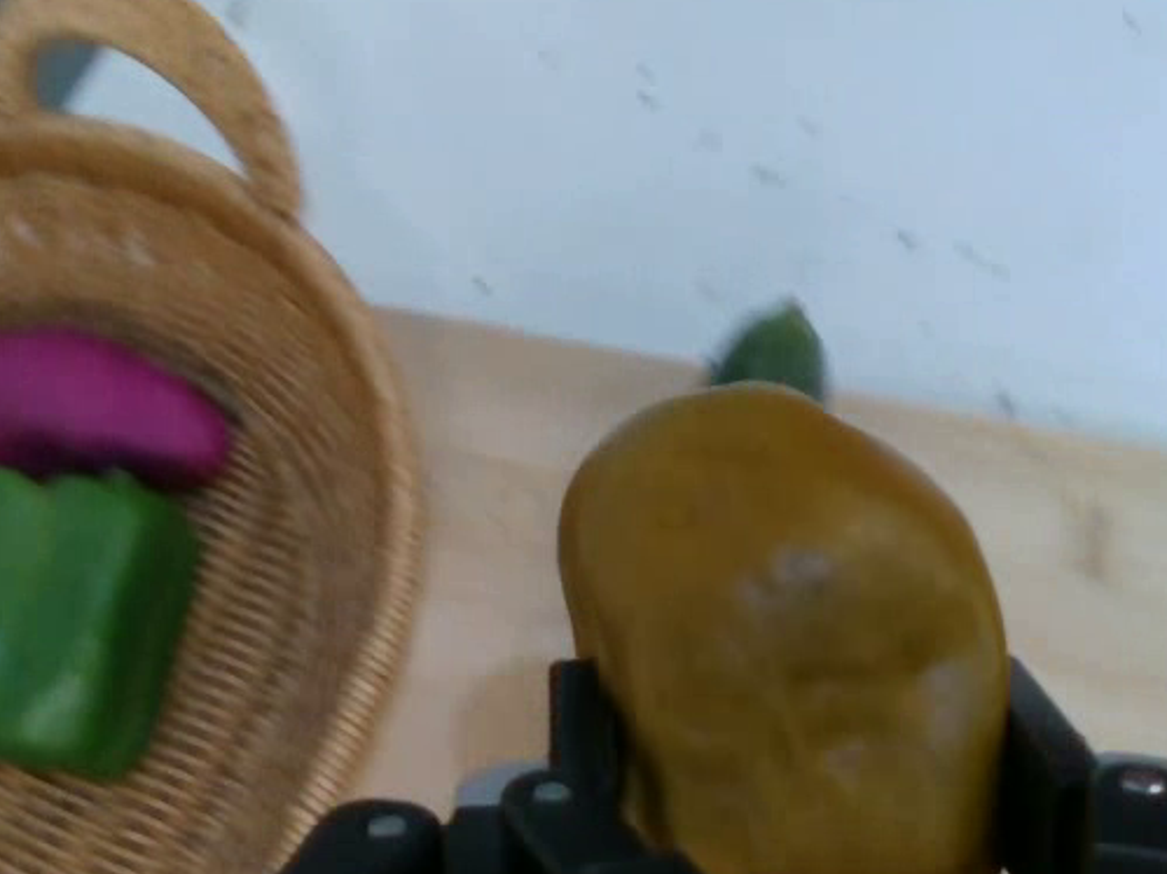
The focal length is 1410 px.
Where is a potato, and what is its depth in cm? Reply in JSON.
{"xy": [784, 660], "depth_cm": 15.9}
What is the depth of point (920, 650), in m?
0.16
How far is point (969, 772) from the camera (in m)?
0.16
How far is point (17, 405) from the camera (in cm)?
41.6
